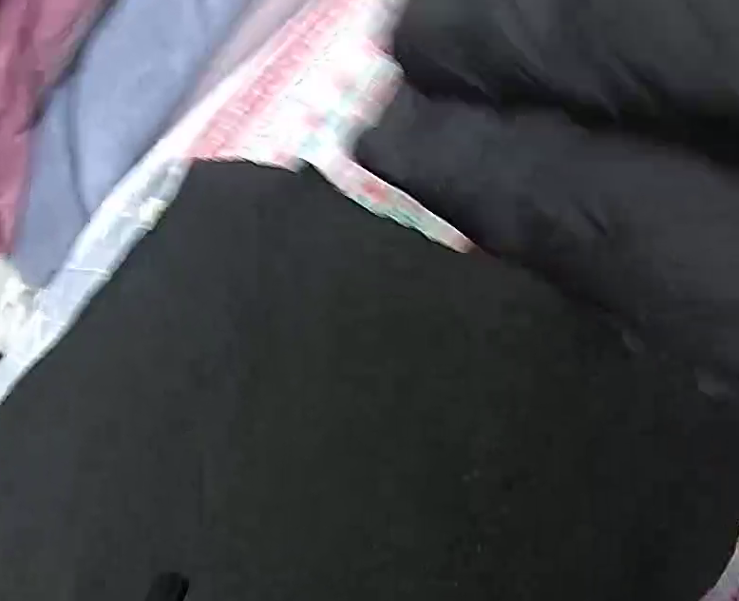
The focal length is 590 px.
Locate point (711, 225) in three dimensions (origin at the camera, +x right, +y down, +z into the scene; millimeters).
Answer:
(49, -13, 74)

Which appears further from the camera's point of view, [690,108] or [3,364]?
[3,364]

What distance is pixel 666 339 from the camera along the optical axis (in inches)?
3.26

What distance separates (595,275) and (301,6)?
0.45m

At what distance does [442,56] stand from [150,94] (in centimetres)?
41.2

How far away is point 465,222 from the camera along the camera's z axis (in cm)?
12.4

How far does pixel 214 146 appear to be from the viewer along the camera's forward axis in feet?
1.33

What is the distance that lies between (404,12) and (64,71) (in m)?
0.44

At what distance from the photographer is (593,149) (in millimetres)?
94

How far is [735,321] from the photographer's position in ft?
0.23

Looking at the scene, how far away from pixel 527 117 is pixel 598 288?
0.04 meters

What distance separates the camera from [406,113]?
0.14 m

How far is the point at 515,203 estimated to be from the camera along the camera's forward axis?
0.360 ft

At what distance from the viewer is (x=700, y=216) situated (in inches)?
2.98

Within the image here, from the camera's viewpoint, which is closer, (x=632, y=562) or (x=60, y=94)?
(x=632, y=562)

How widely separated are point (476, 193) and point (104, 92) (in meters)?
0.44

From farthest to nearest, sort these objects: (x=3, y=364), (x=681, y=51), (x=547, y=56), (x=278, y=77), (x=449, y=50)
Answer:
(x=3, y=364)
(x=278, y=77)
(x=449, y=50)
(x=547, y=56)
(x=681, y=51)

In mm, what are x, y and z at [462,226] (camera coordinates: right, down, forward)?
(20, -16, 127)

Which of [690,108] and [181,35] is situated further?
[181,35]

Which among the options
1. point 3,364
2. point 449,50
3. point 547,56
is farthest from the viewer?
point 3,364

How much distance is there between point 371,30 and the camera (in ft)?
1.11

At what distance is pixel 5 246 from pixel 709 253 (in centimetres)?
52.8

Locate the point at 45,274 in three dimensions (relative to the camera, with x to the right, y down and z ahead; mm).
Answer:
(-298, -35, 491)
